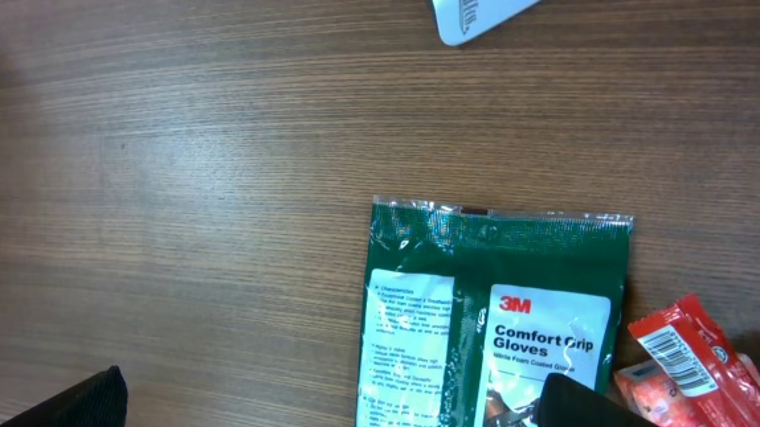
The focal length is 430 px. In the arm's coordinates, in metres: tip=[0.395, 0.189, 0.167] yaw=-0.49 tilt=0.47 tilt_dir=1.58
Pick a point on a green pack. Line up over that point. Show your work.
Green pack: at (497, 284)
Where the gripper would land: (400, 289)
Gap right in the picture ≈ 0.054 m
Gap up in the picture ≈ 0.006 m
Picture right, in the arm's axes = (cos(yaw), sin(yaw)) = (cos(-0.49), sin(-0.49)) = (0.882, -0.471)
Picture up, in the arm's axes = (-sin(yaw), cos(yaw)) = (0.471, 0.882)
Move = gap right × picture right + gap up × picture up = 0.054 × (0.882, -0.471) + 0.006 × (0.471, 0.882) = (0.050, -0.020) m
New position = tip + move = (0.395, 0.189) + (0.050, -0.020) = (0.445, 0.169) m
Distance to move = √(0.050² + (-0.020)²) = 0.054 m
Lined up before the move (within 0.02 m)? 0.054 ≥ 0.02, so no
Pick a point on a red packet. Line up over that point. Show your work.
Red packet: at (667, 335)
Where the gripper would land: (400, 289)
Gap right in the picture ≈ 0.129 m
Gap up in the picture ≈ -0.014 m
Picture right, in the arm's axes = (cos(yaw), sin(yaw)) = (cos(-0.49), sin(-0.49)) = (0.882, -0.471)
Picture up, in the arm's axes = (-sin(yaw), cos(yaw)) = (0.471, 0.882)
Move = gap right × picture right + gap up × picture up = 0.129 × (0.882, -0.471) + (-0.014) × (0.471, 0.882) = (0.107, -0.073) m
New position = tip + move = (0.395, 0.189) + (0.107, -0.073) = (0.502, 0.116) m
Distance to move = √(0.107² + (-0.073)²) = 0.130 m
Lined up before the move (within 0.02 m)? 0.130 ≥ 0.02, so no
